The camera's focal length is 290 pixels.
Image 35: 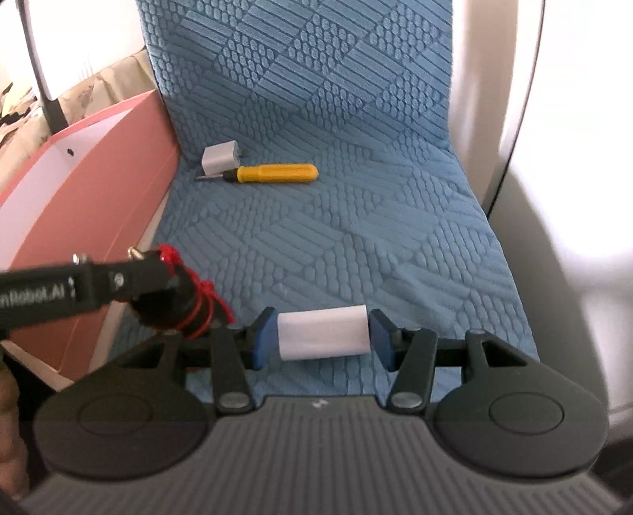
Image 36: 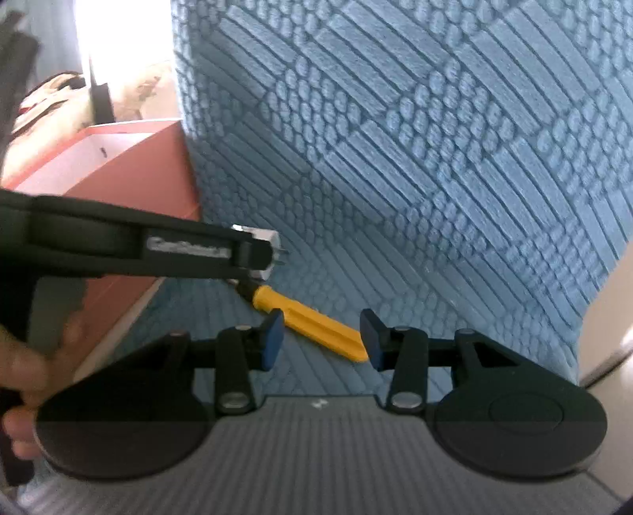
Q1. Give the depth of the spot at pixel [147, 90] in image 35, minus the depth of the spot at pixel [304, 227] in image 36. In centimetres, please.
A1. 39.4cm

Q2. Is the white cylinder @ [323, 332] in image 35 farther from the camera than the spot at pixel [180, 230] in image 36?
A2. Yes

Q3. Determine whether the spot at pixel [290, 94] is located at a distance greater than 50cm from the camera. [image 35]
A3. No

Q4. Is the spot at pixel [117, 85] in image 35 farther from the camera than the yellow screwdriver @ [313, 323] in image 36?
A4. Yes

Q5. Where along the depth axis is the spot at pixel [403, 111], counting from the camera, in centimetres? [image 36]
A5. Approximately 15.6cm

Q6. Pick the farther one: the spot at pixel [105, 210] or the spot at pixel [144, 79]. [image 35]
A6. The spot at pixel [144, 79]

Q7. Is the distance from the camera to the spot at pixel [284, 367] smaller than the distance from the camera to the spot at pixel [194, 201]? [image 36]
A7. Yes

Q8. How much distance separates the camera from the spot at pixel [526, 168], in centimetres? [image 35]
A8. Approximately 32.3cm

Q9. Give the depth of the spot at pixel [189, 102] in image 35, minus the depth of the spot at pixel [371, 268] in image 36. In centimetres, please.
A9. 7.1cm

